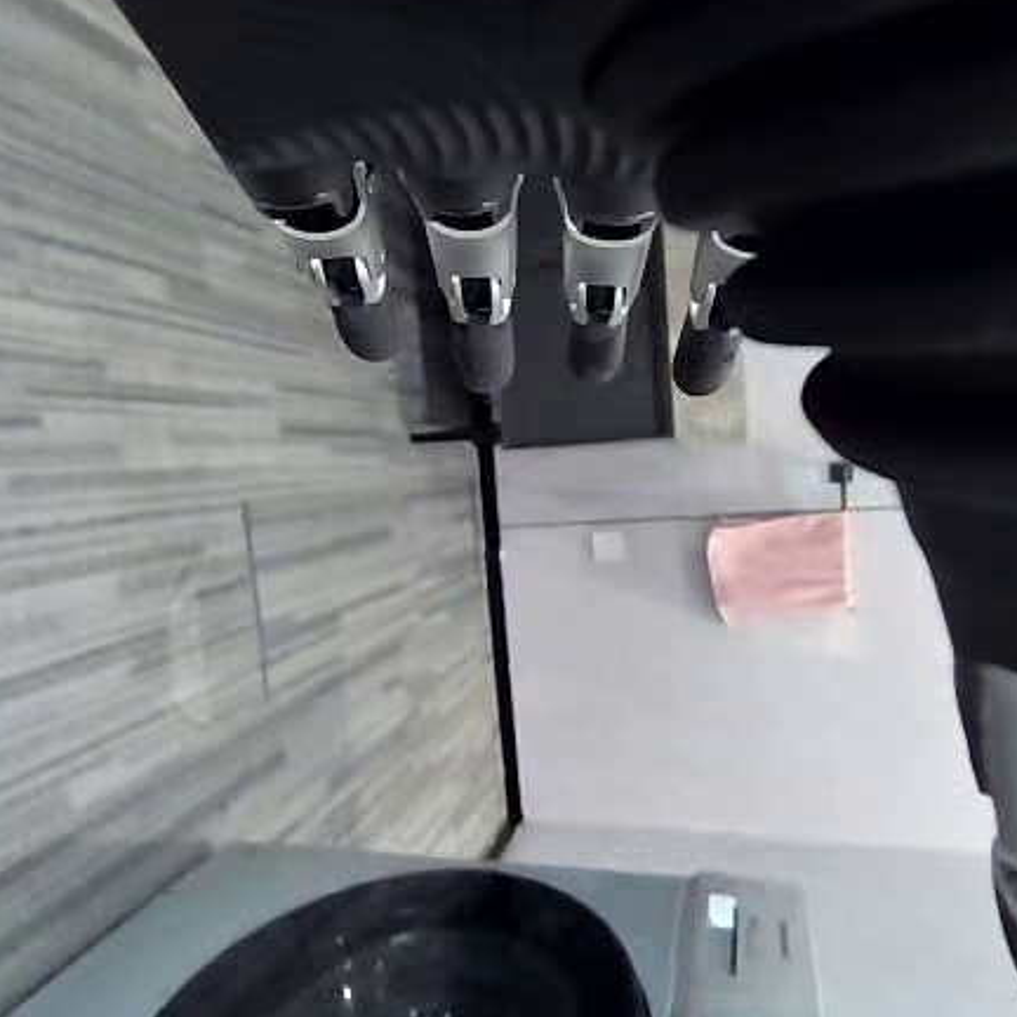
What's the minimum gripper opening that fits around the pink cloth at pixel x=787, y=563? Use metres. Round it. Tell me briefly. -> It's about 0.3 m across.
